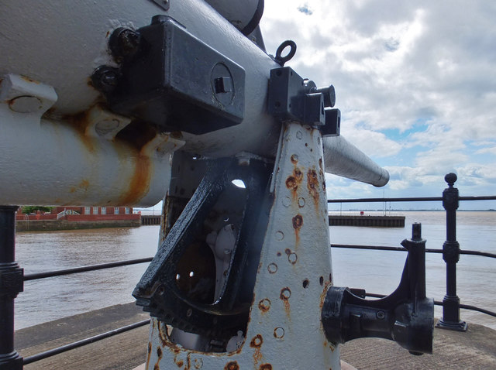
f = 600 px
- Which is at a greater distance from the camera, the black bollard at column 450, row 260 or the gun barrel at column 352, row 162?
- The black bollard is deeper.
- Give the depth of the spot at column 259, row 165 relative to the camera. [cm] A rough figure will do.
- Estimated at 261 cm.
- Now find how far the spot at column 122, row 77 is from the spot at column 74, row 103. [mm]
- I get 170 mm.
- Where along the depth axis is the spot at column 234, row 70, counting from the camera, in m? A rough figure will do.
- It's 1.98 m away.
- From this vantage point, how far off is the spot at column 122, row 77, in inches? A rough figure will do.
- The camera is 72 in from the spot at column 122, row 77.
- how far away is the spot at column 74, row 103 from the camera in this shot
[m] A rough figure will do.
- I'd say 1.83 m.
